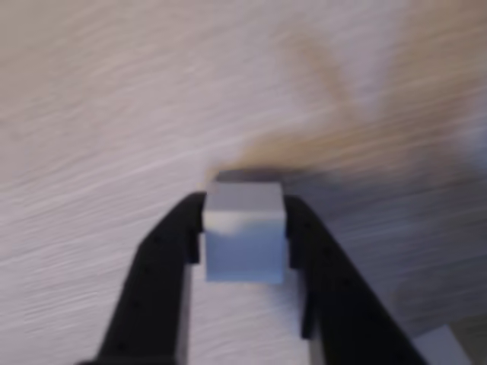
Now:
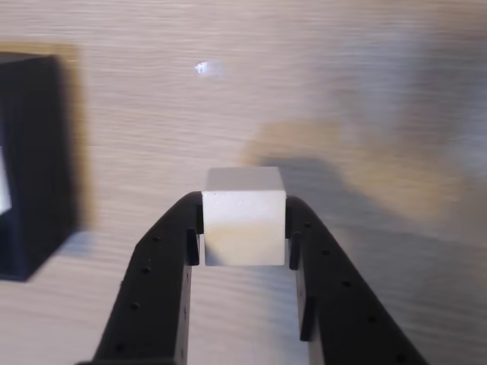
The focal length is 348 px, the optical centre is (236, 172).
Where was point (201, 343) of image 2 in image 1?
out of view
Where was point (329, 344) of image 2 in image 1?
on the gripper
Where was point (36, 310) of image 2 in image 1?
out of view
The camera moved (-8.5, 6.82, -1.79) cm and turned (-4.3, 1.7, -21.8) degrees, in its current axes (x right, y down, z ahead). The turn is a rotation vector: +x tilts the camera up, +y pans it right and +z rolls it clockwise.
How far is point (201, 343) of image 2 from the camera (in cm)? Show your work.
Same point in image 1: out of view, so can't triangulate
Depth ~ 18.6 cm
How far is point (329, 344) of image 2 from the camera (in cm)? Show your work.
Same point in image 1: it moves with the camera, so can't triangulate
Depth ~ 6.3 cm
